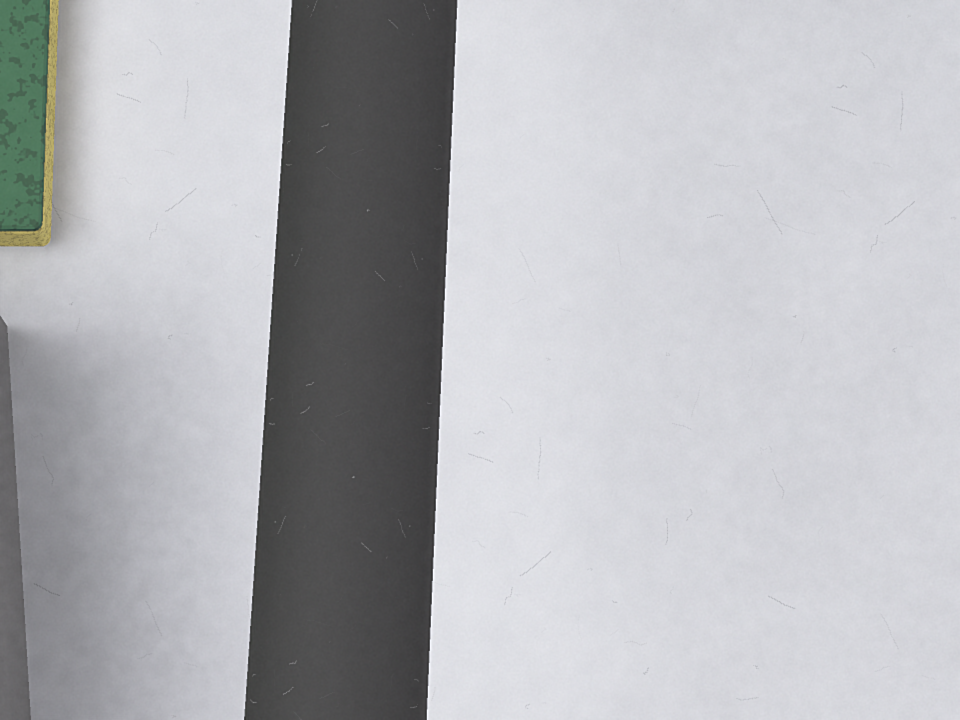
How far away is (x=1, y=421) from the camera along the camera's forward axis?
1216 mm

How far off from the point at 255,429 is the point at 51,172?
0.122m

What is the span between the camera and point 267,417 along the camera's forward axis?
858mm

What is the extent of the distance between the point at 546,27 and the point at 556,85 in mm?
23

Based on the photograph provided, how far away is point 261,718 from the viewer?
817 mm

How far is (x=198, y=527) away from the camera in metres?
1.245

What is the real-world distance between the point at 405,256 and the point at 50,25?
0.426 metres

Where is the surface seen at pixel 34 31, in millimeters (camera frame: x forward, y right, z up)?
(1245, -162, 120)

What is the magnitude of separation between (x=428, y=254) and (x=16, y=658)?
38.8 cm

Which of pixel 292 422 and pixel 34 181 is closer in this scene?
pixel 292 422

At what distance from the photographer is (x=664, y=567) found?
1.243 metres

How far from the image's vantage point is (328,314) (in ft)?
2.801

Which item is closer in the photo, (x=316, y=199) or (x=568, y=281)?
(x=316, y=199)

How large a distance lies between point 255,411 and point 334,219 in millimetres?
395

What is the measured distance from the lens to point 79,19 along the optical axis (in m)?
1.280

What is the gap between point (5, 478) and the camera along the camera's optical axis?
1.214m

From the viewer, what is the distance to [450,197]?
4.161ft

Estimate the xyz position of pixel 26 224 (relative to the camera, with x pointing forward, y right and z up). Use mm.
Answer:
(1232, -163, 49)

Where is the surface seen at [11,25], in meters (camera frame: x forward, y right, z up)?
(1.246, -0.171, 0.122)

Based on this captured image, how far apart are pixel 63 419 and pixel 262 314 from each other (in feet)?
0.270
